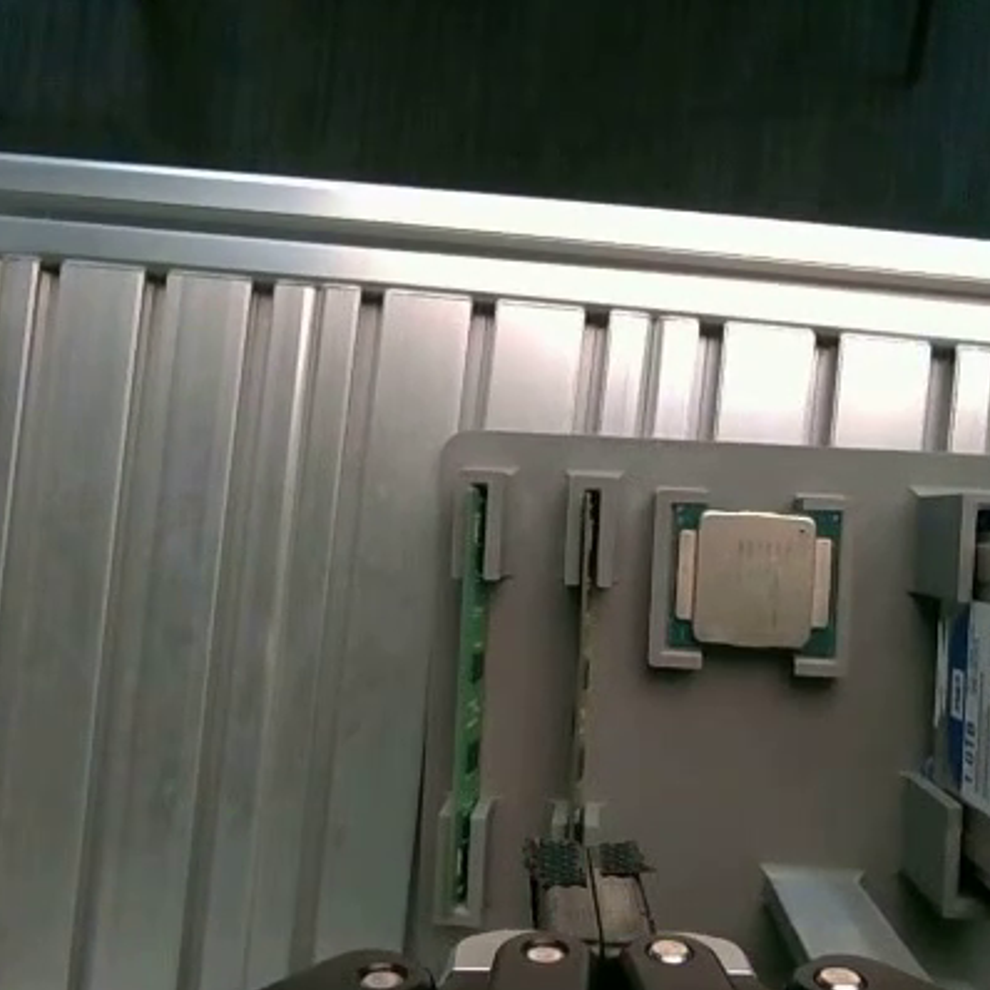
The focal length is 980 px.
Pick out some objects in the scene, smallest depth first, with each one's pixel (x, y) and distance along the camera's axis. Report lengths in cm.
- green memory module: [473, 585]; 31.1 cm
- silver CPU processor: [754, 573]; 31.6 cm

